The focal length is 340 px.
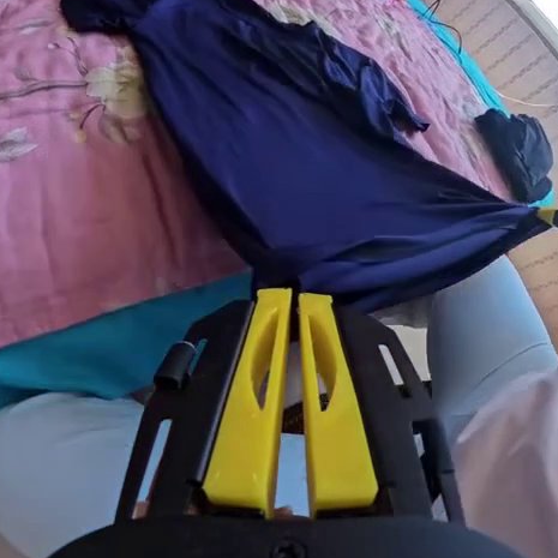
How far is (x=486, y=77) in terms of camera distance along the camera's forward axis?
48.04 inches

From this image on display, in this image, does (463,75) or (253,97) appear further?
(463,75)

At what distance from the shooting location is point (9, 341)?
18.7 centimetres

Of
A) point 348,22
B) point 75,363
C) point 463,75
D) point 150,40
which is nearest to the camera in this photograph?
point 75,363

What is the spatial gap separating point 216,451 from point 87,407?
0.205 m

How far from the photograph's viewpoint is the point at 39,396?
205mm

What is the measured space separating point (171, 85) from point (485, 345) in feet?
1.448

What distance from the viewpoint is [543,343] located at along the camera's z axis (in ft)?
1.096

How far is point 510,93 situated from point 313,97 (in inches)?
56.31

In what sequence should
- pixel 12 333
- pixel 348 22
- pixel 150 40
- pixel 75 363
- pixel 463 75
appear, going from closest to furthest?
pixel 12 333 < pixel 75 363 < pixel 150 40 < pixel 348 22 < pixel 463 75

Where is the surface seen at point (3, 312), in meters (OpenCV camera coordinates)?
(-0.187, 0.021, 0.184)

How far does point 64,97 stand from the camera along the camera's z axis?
235 mm

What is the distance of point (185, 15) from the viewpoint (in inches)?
13.24

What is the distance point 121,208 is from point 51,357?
0.122 meters

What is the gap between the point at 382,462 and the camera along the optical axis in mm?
63

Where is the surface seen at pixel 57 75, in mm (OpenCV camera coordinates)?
(-201, -182, 234)

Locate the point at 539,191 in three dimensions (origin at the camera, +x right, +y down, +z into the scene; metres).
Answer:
(0.611, -0.213, 0.636)

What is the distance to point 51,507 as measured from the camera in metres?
0.146

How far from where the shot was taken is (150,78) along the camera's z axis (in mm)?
275

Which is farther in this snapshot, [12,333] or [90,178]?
[90,178]

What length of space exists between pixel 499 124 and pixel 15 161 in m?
0.833

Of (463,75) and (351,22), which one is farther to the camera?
(463,75)

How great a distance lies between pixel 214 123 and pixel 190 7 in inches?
8.80
